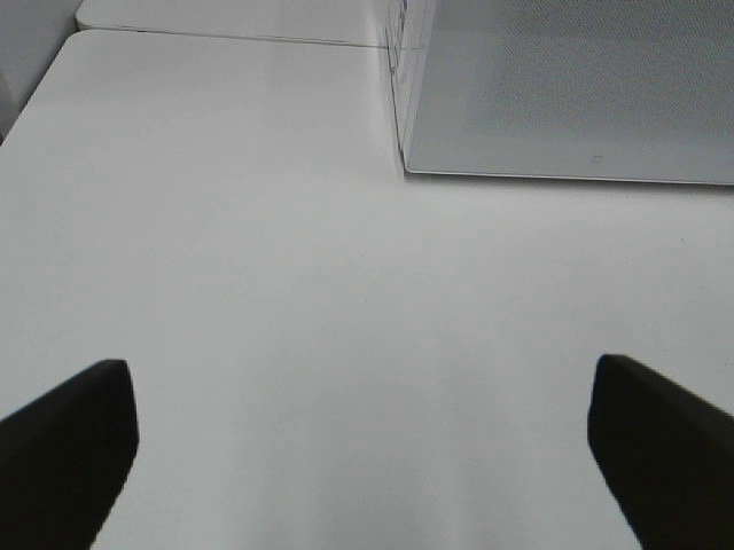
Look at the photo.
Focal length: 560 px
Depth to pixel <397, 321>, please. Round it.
Approximately 42 cm.
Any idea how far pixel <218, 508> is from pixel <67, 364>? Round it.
Approximately 14 cm.
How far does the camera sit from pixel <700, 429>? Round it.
Approximately 9 cm.
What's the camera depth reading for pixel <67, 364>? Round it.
Approximately 38 cm.
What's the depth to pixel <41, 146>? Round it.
Approximately 52 cm.
